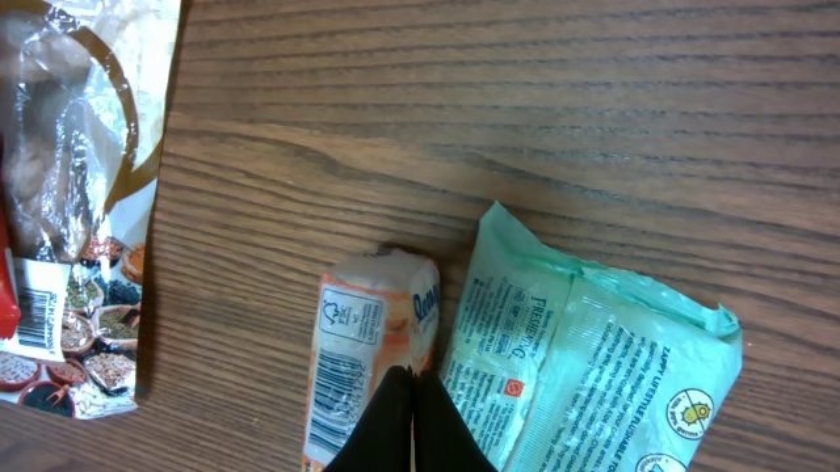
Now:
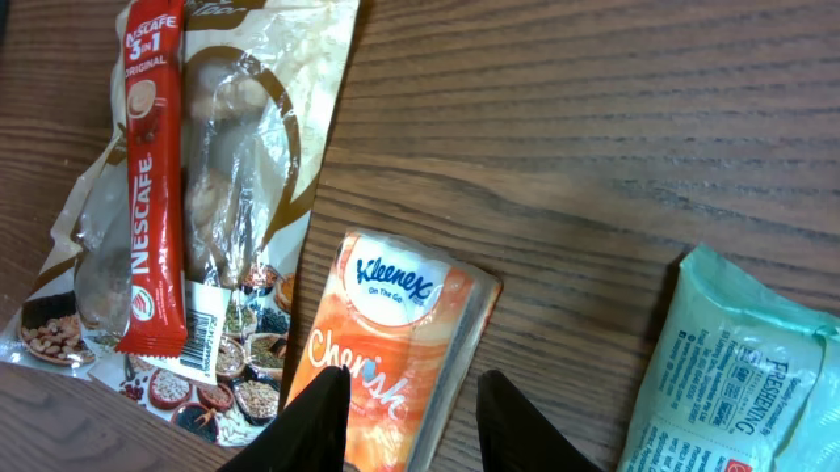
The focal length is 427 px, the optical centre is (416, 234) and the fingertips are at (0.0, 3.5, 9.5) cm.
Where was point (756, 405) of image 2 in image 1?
[526, 334]
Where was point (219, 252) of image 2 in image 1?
[53, 226]
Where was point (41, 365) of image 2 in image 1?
out of view
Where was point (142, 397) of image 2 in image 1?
out of view
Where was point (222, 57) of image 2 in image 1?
[24, 10]
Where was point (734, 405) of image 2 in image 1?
[510, 336]
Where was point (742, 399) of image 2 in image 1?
[516, 330]
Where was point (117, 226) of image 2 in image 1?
out of view
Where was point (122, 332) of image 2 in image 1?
out of view
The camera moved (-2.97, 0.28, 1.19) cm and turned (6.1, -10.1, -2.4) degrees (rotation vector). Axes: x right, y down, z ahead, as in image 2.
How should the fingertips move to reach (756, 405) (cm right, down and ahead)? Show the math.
Match in image 1: (526, 334)
Lens distortion: small
With the camera's turn undone = (526, 334) rotated by (-6.1, 10.1, 2.4) degrees = (611, 399)
Parallax in x = 611 - 756 = -145 px
Pixels from centre = 611 - 416 = 195 px
Depth = (focal length · move right - pixels from centre · move ahead) / parallax = (427 · (-2.97) - 195 · 1.19) / (-145) = (-1268.19 - 232.05) / (-145) = -1500.24 / (-145) = 10.3 cm
Right of the camera = (x - centre x) · depth / focal length = (756 - 416) · 10.3 / 427 = 8.2 cm
Down from the camera = (y - centre y) · depth / focal length = (405 - 234) · 10.3 / 427 = 4.1 cm
Offset = (right, down, depth) - fingertips = (8.2, 4.1, 10.3) - (0.0, 3.5, 9.5) = (8.2, 0.6, 0.8) cm
Between the fingers? no
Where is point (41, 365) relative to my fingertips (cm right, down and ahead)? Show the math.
Match in image 1: out of view, so can't triangulate
Depth ≈ 19.9 cm
Right of the camera ≈ -17.7 cm
Down from the camera ≈ 6.2 cm
Offset = (right, down, depth) - fingertips = (-17.7, 6.2, 19.9) - (0.0, 3.5, 9.5) = (-17.7, 2.7, 10.4) cm
Between the fingers? no
